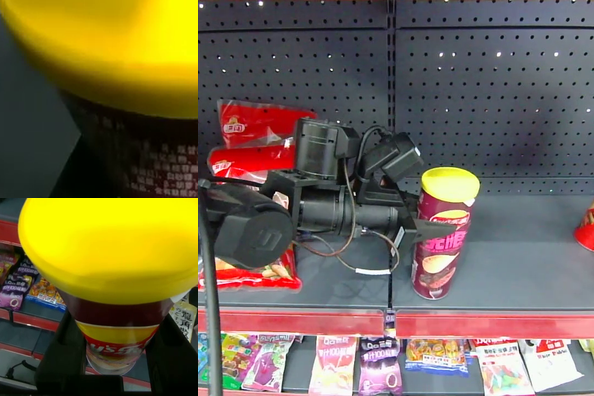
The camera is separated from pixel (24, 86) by 34 cm.
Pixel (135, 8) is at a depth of 5 cm.
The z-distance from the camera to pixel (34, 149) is 30 cm.
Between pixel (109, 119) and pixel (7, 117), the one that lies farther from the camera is pixel (7, 117).
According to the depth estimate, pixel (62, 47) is 6 cm from the camera.
